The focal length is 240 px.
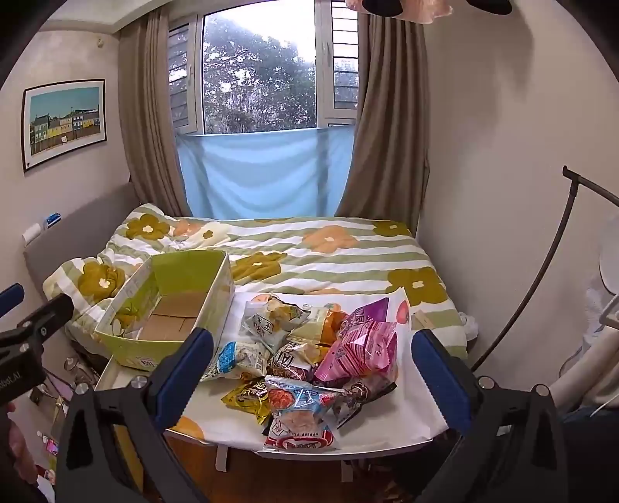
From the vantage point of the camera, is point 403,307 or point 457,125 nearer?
point 403,307

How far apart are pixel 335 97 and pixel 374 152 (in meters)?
0.50

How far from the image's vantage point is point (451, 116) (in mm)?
917

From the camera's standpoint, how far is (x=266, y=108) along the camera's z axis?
56.69 inches

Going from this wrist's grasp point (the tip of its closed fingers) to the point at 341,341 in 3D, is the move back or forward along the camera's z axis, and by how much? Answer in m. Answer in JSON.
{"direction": "forward", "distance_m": 0.225}

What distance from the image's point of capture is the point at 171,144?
1.34m

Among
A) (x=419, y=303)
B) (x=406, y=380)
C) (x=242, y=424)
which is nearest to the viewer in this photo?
(x=242, y=424)

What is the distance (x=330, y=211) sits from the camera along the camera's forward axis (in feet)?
5.72

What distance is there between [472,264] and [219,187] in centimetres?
169.4

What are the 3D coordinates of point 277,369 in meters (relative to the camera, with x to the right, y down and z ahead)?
(-0.054, 0.184, 0.379)

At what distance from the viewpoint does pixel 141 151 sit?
1.27 metres

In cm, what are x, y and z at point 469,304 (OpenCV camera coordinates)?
(72.6, 18.8, 88.8)

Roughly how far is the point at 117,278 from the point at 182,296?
644 mm

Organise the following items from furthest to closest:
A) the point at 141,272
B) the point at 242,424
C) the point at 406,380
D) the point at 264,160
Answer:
the point at 264,160, the point at 141,272, the point at 406,380, the point at 242,424

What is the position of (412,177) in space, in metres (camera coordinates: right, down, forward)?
(0.689, -0.572, 1.401)

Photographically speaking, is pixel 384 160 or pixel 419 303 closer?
pixel 419 303

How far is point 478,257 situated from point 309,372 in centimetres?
90.4

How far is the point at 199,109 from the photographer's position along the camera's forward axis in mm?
1396

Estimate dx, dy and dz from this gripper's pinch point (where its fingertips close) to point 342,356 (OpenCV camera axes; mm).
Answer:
(48, 99, 194)

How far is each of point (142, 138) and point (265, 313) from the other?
1.71m

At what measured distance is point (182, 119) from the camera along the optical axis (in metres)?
1.42

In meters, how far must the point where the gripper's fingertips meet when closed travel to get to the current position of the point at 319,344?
0.33

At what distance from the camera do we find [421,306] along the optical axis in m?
0.79

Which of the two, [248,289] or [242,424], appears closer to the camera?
[242,424]

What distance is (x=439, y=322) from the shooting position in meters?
0.71

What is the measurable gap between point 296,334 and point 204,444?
11.32 inches

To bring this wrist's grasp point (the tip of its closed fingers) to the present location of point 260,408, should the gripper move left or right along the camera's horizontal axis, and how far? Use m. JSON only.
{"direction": "left", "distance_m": 0.079}
